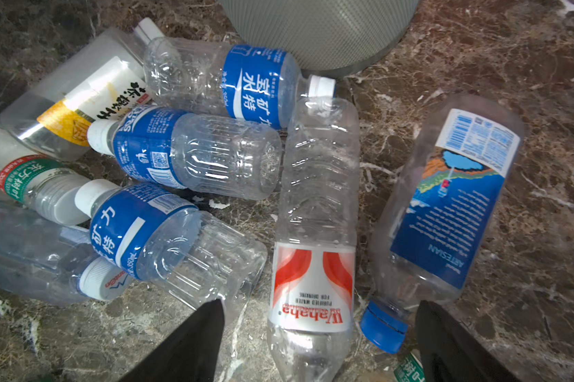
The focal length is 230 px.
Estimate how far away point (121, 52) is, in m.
0.203
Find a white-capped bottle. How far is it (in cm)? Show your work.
Position in the image: (177, 148)
Edges: (177, 188), (190, 112)
Span in pixels = √((190 - 177)² + (188 - 112)²) = 77 px
Real span ≈ 6.0 cm
Distance from the camera = focal length · real span / span in pixels = 230 · 6.0 / 77 = 17.9 cm
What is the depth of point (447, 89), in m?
0.235
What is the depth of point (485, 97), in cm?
23.1
